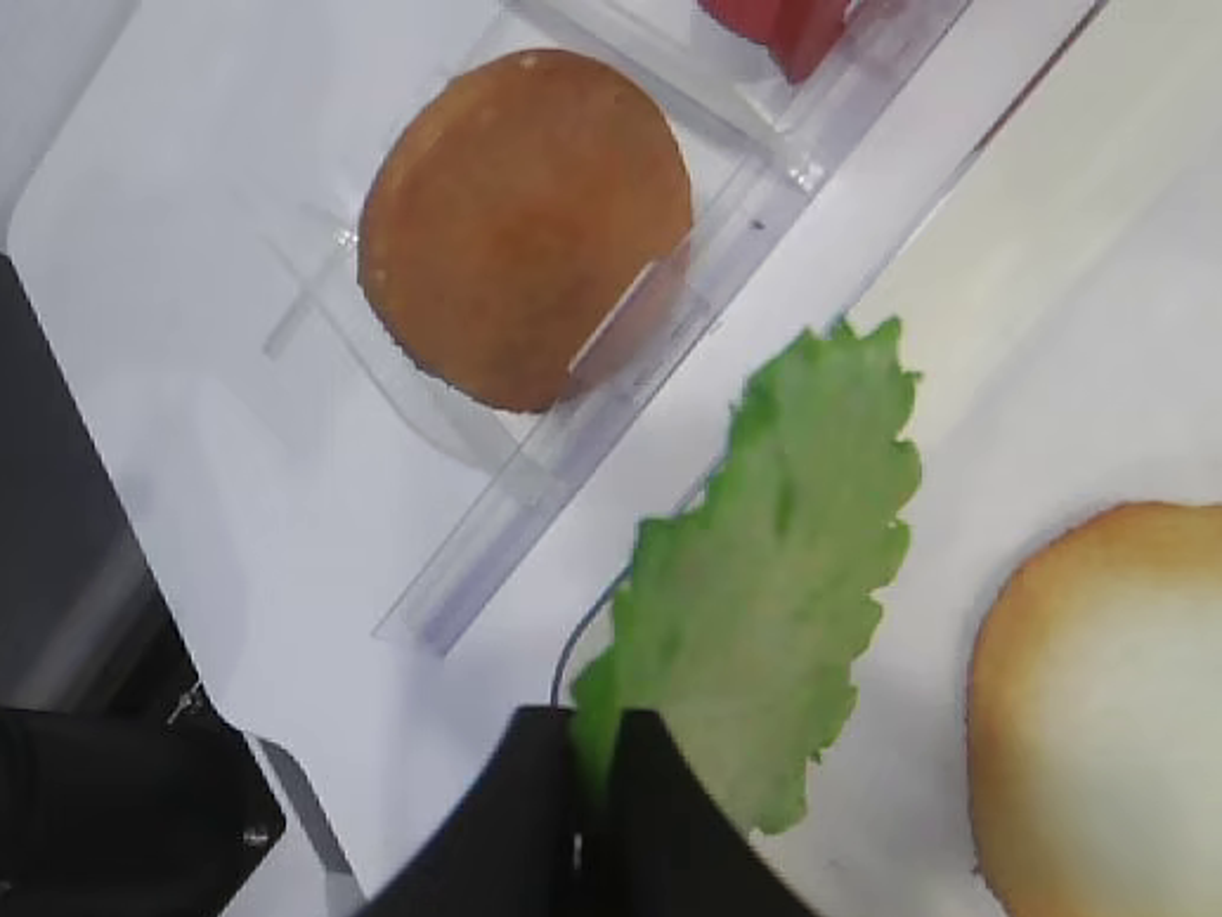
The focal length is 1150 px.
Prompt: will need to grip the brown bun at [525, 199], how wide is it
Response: 74 millimetres

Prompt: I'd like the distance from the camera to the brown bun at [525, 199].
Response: 297 millimetres

